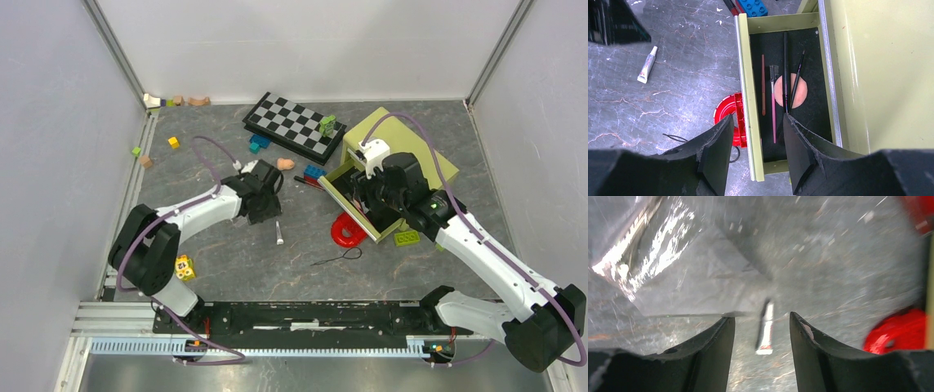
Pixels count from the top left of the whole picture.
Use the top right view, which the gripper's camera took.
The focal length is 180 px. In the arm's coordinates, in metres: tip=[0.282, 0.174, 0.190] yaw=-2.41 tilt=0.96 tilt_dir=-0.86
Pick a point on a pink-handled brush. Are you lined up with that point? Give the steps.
Pink-handled brush: pixel (773, 118)
Where the gripper would land if lowered vertically: (757, 115)
Gap right in the picture: about 0.029 m
Gap up in the picture: about -0.006 m
Picture right, in the arm's axes = (cos(yaw), sin(yaw)) = (cos(-2.41), sin(-2.41)) = (-0.744, -0.668)
Picture up, in the arm's axes = (-sin(yaw), cos(yaw)) = (0.668, -0.744)
Move = gap right * picture right + gap up * picture up = 0.029 * (-0.744, -0.668) + (-0.006) * (0.668, -0.744) = (-0.026, -0.015) m
Target = tip + move = (0.282, 0.174) + (-0.026, -0.015) = (0.256, 0.159) m
Distance to move = sqrt((-0.026)^2 + (-0.015)^2) = 0.030 m
Lined up (within 0.02 m)? 0.030 >= 0.02, so no
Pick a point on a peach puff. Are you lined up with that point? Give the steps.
Peach puff: pixel (801, 93)
Where the gripper would land if lowered vertically: (757, 115)
Gap right in the picture: about 0.075 m
Gap up in the picture: about 0.037 m
Picture right, in the arm's axes = (cos(yaw), sin(yaw)) = (cos(-2.41), sin(-2.41)) = (-0.744, -0.668)
Picture up, in the arm's axes = (-sin(yaw), cos(yaw)) = (0.668, -0.744)
Move = gap right * picture right + gap up * picture up = 0.075 * (-0.744, -0.668) + 0.037 * (0.668, -0.744) = (-0.031, -0.078) m
Target = tip + move = (0.282, 0.174) + (-0.031, -0.078) = (0.251, 0.096) m
Distance to move = sqrt((-0.031)^2 + (-0.078)^2) = 0.084 m
Lined up (within 0.02 m)? 0.084 >= 0.02, so no
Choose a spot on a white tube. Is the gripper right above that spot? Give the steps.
White tube: pixel (647, 64)
Where the gripper would land if lowered vertically: (757, 115)
Gap right in the picture: about -0.202 m
Gap up in the picture: about 0.091 m
Picture right, in the arm's axes = (cos(yaw), sin(yaw)) = (cos(-2.41), sin(-2.41)) = (-0.744, -0.668)
Picture up, in the arm's axes = (-sin(yaw), cos(yaw)) = (0.668, -0.744)
Move = gap right * picture right + gap up * picture up = -0.202 * (-0.744, -0.668) + 0.091 * (0.668, -0.744) = (0.211, 0.067) m
Target = tip + move = (0.282, 0.174) + (0.211, 0.067) = (0.493, 0.241) m
Distance to move = sqrt(0.211^2 + 0.067^2) = 0.221 m
Lined up (within 0.02 m)? 0.221 >= 0.02, so no
